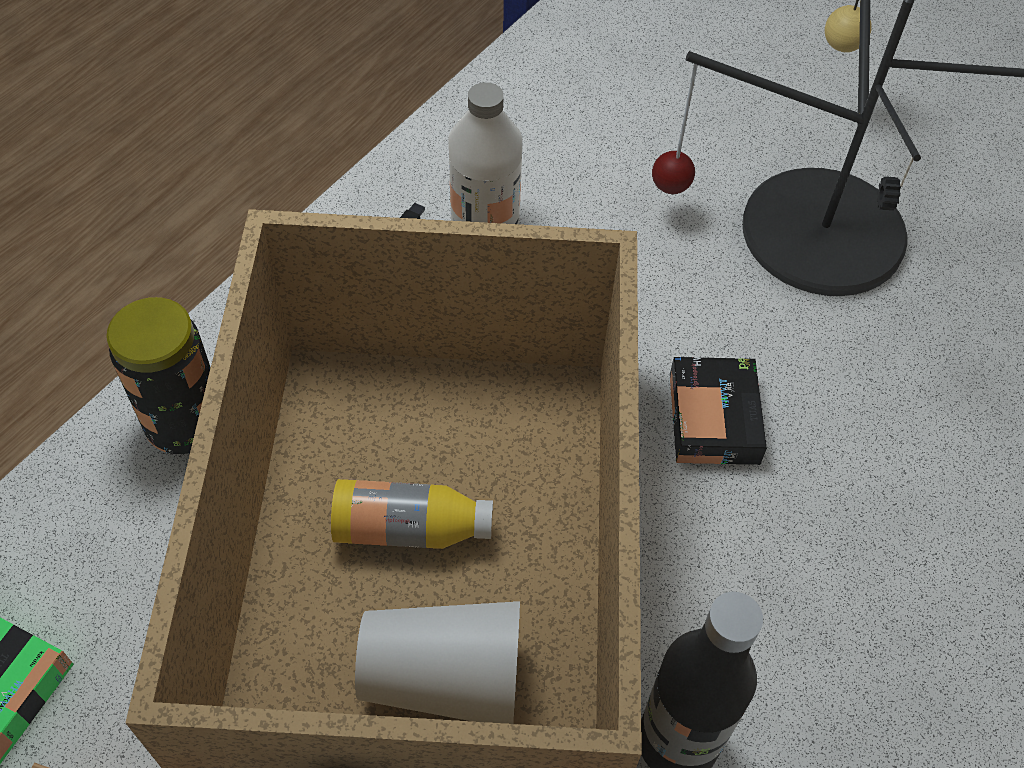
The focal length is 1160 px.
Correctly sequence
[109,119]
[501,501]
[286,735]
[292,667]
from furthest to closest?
[109,119] → [501,501] → [292,667] → [286,735]

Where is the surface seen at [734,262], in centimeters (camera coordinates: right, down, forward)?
(21.0, -11.5, 110.2)

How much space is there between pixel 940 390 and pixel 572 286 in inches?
13.82

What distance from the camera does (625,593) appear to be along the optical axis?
729 millimetres

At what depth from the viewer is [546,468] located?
96.9 cm

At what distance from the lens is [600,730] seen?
681 millimetres

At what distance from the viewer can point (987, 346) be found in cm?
105.4

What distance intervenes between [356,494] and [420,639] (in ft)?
0.471

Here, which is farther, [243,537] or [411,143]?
[411,143]

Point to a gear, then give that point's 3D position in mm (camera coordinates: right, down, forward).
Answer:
[888,193], at (280, -142, 866)

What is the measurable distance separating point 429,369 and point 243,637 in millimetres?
281

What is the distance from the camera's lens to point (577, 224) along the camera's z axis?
112.4 centimetres

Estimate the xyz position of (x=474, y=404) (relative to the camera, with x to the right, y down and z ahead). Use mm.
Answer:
(-32, 18, 1003)

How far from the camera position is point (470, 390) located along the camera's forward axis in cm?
101.1

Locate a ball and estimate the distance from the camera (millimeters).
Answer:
(673,172), 1057 millimeters

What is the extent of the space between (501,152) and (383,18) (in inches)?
52.33

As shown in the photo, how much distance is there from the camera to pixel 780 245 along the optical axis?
109.6cm

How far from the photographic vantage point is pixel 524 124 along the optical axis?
1.198 meters

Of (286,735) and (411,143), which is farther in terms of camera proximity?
(411,143)
